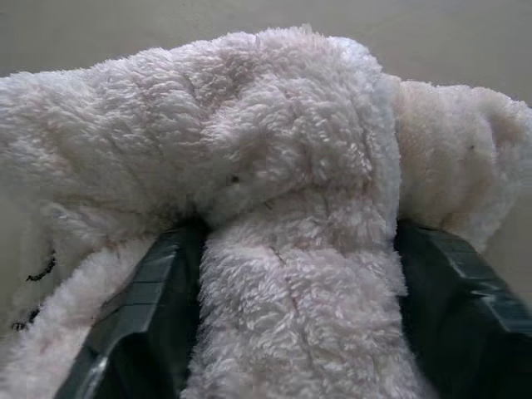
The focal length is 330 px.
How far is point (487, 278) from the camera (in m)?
0.063
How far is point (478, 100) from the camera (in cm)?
8.8
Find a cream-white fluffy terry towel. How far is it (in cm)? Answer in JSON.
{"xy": [278, 133], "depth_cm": 7.2}
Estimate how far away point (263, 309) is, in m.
0.065
